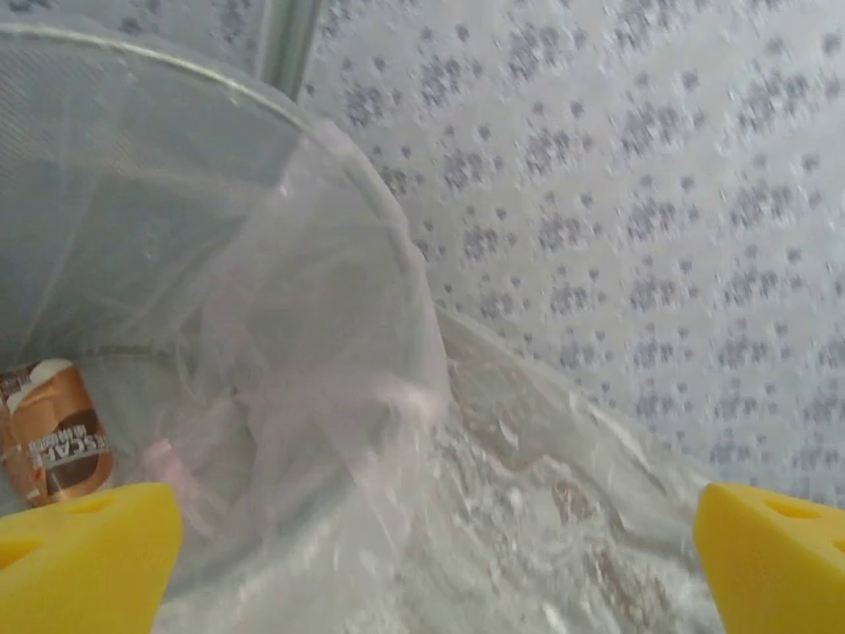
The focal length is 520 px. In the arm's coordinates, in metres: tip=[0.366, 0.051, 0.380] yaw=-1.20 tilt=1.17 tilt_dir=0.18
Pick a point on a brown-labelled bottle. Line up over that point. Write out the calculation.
Brown-labelled bottle: pixel (52, 433)
Where the gripper would land: (318, 600)
Offset right in the image ≈ -0.145 m
Offset up in the image ≈ 0.123 m
Image right, in the arm's axes = (cos(yaw), sin(yaw)) = (cos(-1.20), sin(-1.20)) = (0.362, -0.932)
Image up, in the arm's axes = (-sin(yaw), cos(yaw)) = (0.932, 0.362)
Move = offset right · image right + offset up · image up = -0.145 · (0.362, -0.932) + 0.123 · (0.932, 0.362) = (0.062, 0.180) m
Target = tip + move = (0.366, 0.051) + (0.062, 0.180) = (0.428, 0.231) m
Length of the move = √(0.062² + 0.180²) = 0.190 m
Lined up already (within 0.02 m)? 0.190 ≥ 0.02, so no
